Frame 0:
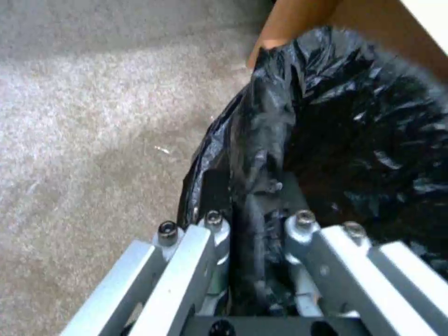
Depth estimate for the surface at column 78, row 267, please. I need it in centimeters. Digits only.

28.0

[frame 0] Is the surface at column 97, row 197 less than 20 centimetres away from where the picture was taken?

no

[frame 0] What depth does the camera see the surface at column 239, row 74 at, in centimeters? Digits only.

57.9

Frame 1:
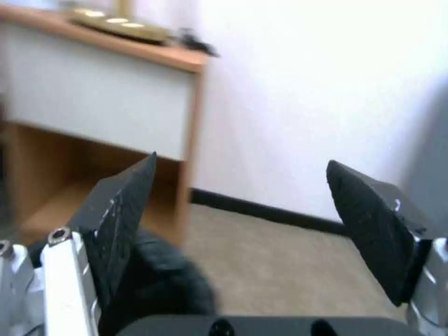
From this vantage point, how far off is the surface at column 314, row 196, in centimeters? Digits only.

93.4

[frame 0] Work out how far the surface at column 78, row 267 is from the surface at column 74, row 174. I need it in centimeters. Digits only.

9.9

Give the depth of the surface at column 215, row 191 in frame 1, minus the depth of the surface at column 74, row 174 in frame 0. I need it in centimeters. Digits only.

59.7

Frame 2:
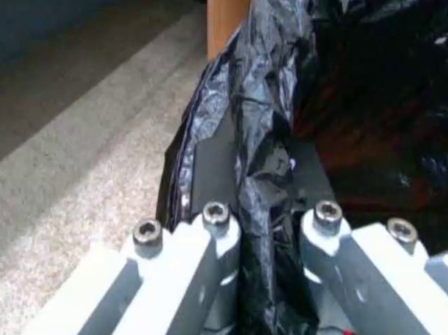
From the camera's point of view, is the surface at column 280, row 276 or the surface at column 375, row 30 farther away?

surface at column 375, row 30

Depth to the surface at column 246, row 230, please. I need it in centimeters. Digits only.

9.6

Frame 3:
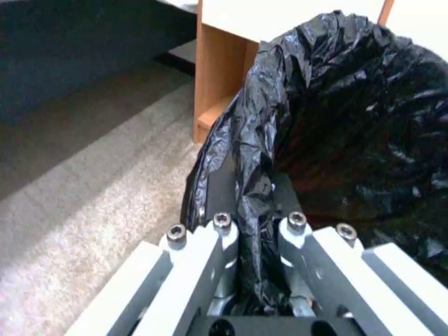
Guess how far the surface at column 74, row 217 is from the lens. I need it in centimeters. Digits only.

51.0

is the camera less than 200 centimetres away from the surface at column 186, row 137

yes

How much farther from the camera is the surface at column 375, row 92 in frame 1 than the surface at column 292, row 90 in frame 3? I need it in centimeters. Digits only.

66.6

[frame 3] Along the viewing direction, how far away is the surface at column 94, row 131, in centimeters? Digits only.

71.4

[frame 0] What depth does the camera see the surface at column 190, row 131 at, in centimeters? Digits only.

43.9

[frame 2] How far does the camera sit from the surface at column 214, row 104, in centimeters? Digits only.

13.2

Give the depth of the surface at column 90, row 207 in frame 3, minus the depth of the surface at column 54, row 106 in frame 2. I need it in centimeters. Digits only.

-17.5

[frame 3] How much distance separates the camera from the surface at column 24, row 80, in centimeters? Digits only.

37.7

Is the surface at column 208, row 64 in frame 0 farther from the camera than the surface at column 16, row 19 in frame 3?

yes

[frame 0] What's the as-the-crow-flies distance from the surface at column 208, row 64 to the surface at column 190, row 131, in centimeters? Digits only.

16.7

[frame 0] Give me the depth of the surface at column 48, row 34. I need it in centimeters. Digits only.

38.9

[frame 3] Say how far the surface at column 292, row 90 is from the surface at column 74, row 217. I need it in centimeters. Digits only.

54.1

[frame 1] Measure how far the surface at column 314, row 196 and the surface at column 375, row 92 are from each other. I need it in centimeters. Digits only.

35.8

